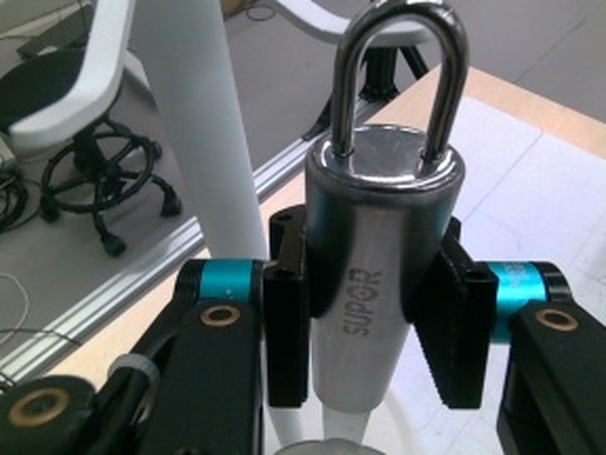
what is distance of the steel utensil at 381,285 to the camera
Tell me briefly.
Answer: Depth: 8.7 cm.
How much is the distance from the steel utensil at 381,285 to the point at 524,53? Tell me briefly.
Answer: About 208.5 cm.
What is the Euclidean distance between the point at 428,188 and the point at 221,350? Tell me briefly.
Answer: Roughly 4.1 cm.
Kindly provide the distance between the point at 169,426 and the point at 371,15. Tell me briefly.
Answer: About 6.0 cm, straight-line.
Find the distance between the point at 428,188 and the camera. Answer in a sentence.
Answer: It's 7.4 cm away.
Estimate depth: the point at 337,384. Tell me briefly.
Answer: Looks like 12.7 cm.
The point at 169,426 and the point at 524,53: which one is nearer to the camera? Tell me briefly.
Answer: Closer: the point at 169,426
